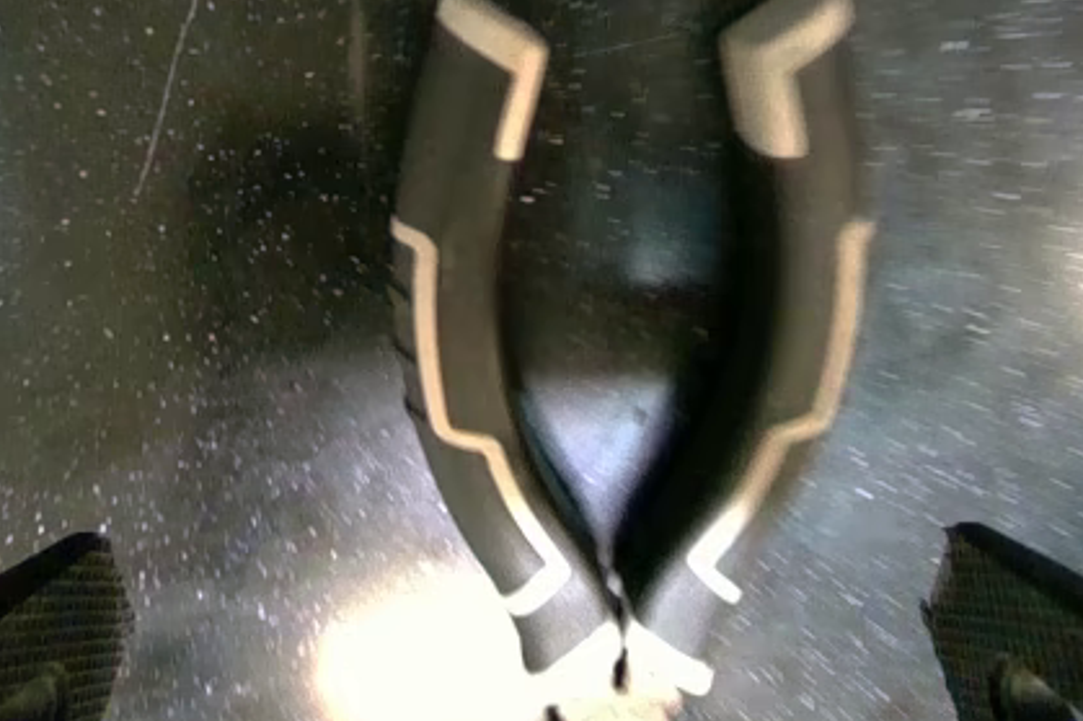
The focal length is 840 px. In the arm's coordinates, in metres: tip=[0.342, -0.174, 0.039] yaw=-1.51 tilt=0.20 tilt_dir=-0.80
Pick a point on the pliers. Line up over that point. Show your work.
Pliers: at (624, 608)
Going straight down, the gripper lands at: (502, 527)
Gap right in the picture ≈ 0.017 m
Gap up in the picture ≈ -0.017 m
Picture right, in the arm's axes = (cos(yaw), sin(yaw)) = (cos(-1.51), sin(-1.51)) = (0.061, -0.998)
Picture up, in the arm's axes = (-sin(yaw), cos(yaw)) = (0.998, 0.061)
Move = gap right * picture right + gap up * picture up = 0.017 * (0.061, -0.998) + (-0.017) * (0.998, 0.061) = (-0.016, -0.018) m
Target = tip + move = (0.342, -0.174) + (-0.016, -0.018) = (0.326, -0.192) m
Distance to move = sqrt((-0.016)^2 + (-0.018)^2) = 0.024 m
Already lined up (within 0.02 m)? 0.024 >= 0.02, so no
